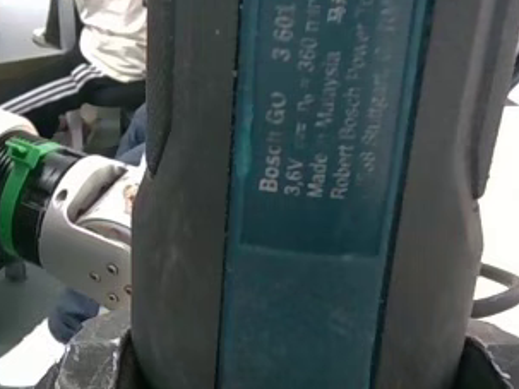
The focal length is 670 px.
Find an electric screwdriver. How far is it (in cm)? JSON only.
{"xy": [334, 5], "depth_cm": 5.6}
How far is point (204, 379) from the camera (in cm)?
6.8
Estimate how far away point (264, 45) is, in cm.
5.7
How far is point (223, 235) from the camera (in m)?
0.062
